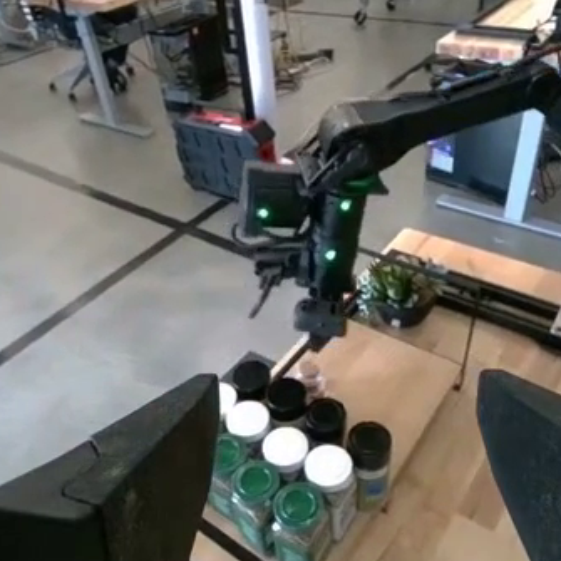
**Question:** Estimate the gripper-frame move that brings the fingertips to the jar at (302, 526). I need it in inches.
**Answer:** left: 0.1 in, down: 11.4 in, forward: 11.0 in

